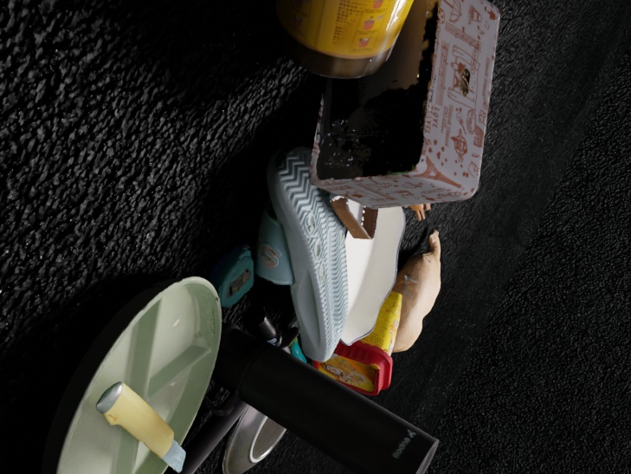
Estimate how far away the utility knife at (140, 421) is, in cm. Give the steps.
Edges: (103, 393), (184, 460)
Actual size across the line of sight ≈ 8.6 cm
Size in pixels = √((184 − 103)² + (460 − 393)²) = 105 px
Focal length ≈ 790 px
Distance = focal length × actual size / size in pixels = 790 × 8.6 / 105 = 64.7 cm
